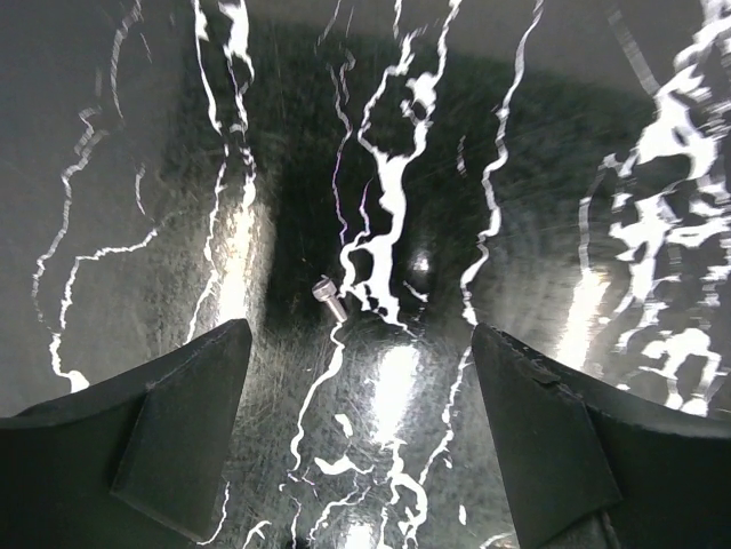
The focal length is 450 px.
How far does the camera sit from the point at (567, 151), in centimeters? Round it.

16 centimeters.

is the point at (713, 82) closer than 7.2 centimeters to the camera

No.

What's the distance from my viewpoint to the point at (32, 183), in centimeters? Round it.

16 centimeters.

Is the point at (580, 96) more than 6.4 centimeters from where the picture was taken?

Yes.

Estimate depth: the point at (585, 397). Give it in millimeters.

85 millimeters.

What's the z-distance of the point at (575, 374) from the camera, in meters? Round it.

0.10 meters.

